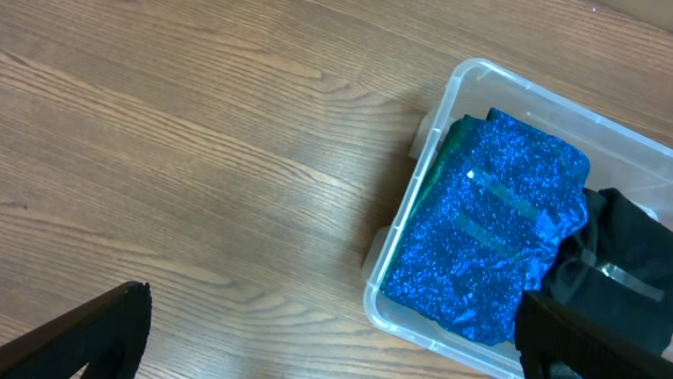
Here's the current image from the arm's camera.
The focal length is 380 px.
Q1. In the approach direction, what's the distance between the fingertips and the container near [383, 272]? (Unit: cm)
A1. 19.8 centimetres or so.

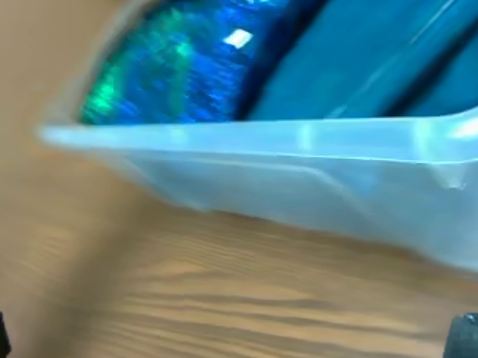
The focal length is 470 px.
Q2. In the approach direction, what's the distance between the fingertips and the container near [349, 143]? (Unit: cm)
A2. 6.4 centimetres or so.

